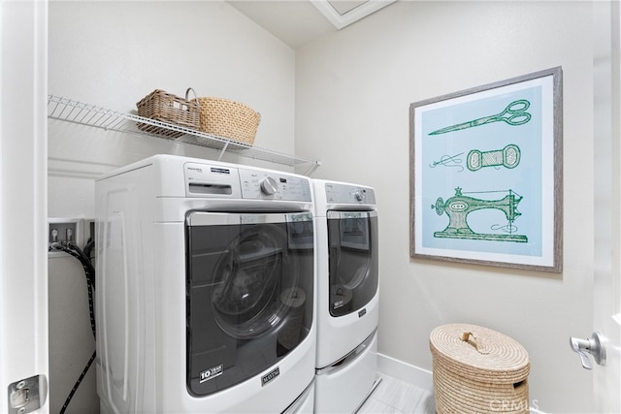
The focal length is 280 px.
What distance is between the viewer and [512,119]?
152 centimetres

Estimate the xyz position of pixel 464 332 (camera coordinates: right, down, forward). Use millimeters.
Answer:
(810, 659, 1461)

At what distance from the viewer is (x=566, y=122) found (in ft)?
4.53

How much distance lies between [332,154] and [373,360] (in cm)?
147

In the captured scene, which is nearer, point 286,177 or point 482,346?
point 286,177

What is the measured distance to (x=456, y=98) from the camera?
1.69 metres

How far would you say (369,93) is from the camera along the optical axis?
2049 millimetres

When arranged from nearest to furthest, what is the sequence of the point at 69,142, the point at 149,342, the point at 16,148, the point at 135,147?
the point at 16,148, the point at 149,342, the point at 69,142, the point at 135,147

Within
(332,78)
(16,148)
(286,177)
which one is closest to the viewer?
(16,148)

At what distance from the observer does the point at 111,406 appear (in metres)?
1.05

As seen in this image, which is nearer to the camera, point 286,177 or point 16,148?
point 16,148

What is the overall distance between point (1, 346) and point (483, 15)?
2293 millimetres

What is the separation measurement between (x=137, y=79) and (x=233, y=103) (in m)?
0.50

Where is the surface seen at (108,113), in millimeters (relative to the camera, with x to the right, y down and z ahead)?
(-924, -426, 1268)

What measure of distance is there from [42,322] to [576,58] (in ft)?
7.02

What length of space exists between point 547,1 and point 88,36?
7.48 feet

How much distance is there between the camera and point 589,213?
132 cm

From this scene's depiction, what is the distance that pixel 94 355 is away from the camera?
50.6 inches

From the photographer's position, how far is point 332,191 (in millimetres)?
1361

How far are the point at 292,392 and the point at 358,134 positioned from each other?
169 cm

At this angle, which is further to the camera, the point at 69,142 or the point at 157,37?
the point at 157,37

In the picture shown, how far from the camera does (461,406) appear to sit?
4.17 feet

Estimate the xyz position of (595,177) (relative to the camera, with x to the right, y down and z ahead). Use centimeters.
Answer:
(61, -6, 60)
